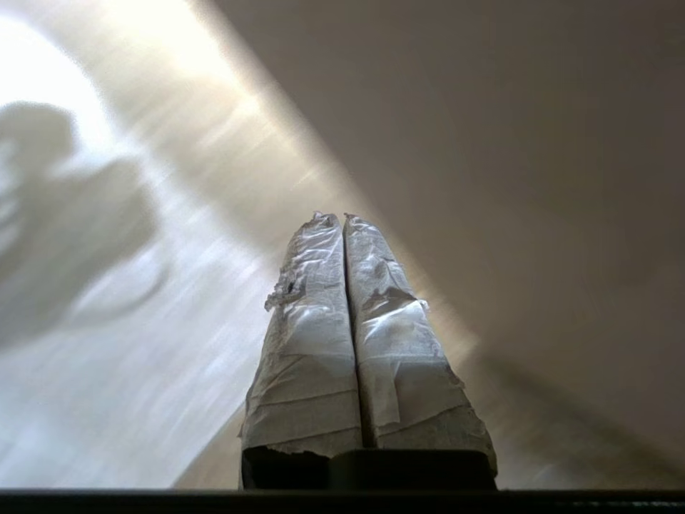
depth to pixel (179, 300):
46.2 cm
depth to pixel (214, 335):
49.5 cm
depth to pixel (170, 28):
37.3 cm
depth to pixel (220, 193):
45.1 cm
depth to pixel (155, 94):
38.6 cm
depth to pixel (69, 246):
39.1 cm
